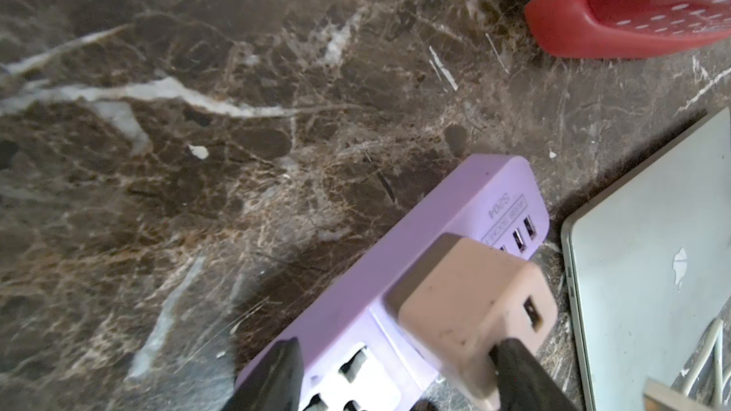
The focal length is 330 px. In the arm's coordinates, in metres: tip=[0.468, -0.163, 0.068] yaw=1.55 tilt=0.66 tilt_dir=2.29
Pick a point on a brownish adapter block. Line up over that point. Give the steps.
Brownish adapter block: pixel (473, 296)
Spot straight below the gripper: (350, 309)
Error right in the image ≈ 0.025 m
Error up in the image ≈ 0.015 m
Image right, in the arm's axes = (cos(yaw), sin(yaw)) = (cos(1.55), sin(1.55)) = (0.021, 1.000)
Image up, in the arm's axes = (-sin(yaw), cos(yaw)) = (-1.000, 0.021)
Move = error right × image right + error up × image up = 0.025 × (0.021, 1.000) + 0.015 × (-1.000, 0.021) = (-0.014, 0.025) m
Goal = tip + move = (0.468, -0.163) + (-0.014, 0.025) = (0.454, -0.138) m
Distance to move = √((-0.014)² + 0.025²) = 0.029 m
Lined up before moving (within 0.02 m)? 0.029 ≥ 0.02, so no
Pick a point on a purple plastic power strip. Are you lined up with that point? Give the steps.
Purple plastic power strip: pixel (482, 201)
Spot straight below the gripper: (350, 309)
Error right in the image ≈ 0.064 m
Error up in the image ≈ 0.035 m
Image right, in the arm's axes = (cos(yaw), sin(yaw)) = (cos(1.55), sin(1.55)) = (0.021, 1.000)
Image up, in the arm's axes = (-sin(yaw), cos(yaw)) = (-1.000, 0.021)
Move = error right × image right + error up × image up = 0.064 × (0.021, 1.000) + 0.035 × (-1.000, 0.021) = (-0.034, 0.065) m
Goal = tip + move = (0.468, -0.163) + (-0.034, 0.065) = (0.434, -0.098) m
Distance to move = √((-0.034)² + 0.065²) = 0.073 m
Lined up (within 0.02 m)? 0.073 ≥ 0.02, so no
